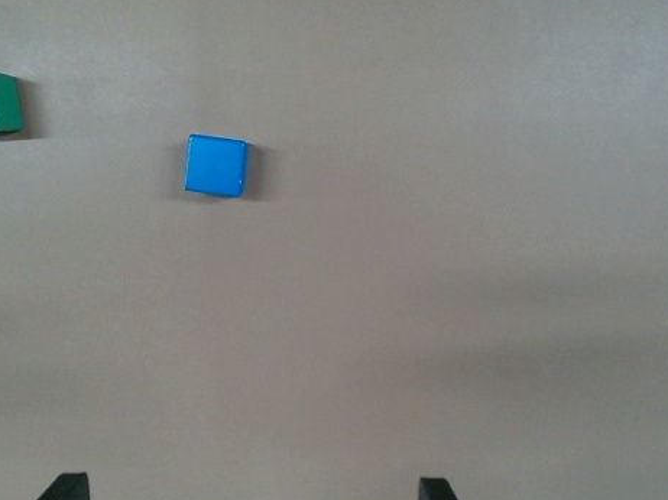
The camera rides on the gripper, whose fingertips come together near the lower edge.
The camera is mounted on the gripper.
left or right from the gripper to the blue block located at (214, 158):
left
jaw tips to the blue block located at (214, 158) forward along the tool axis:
351 mm
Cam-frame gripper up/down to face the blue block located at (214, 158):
up
